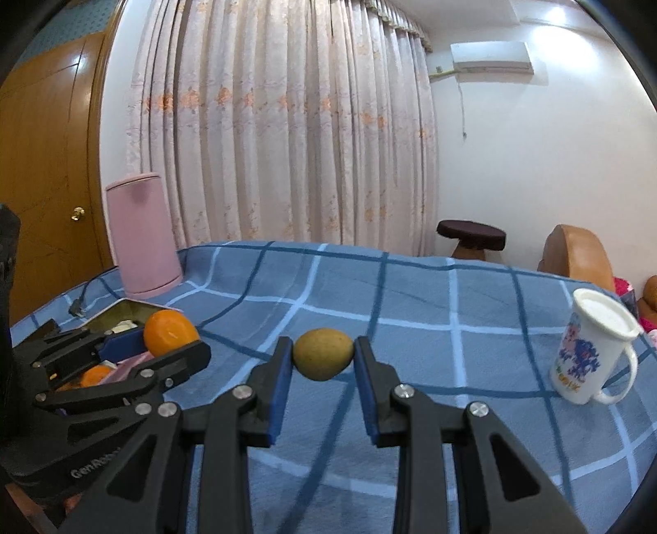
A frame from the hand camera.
Query: Would someone who claims the orange fruit at pixel 169,330 lies right of the image centre be mistaken?
Result: yes
Query: From the camera's angle, does the orange fruit at pixel 169,330 head right if it's pushed away from the dark stool at pixel 477,238?
Result: no
Query: Would the dark stool at pixel 477,238 be cut away before the middle if you cropped the photo bit by bit from its right side?
Result: yes
Query: With two side-by-side cameras at this spot, which would have the smaller pixel offset between views: the yellow-green fruit at pixel 322,353 or the dark stool at pixel 477,238?
Result: the dark stool
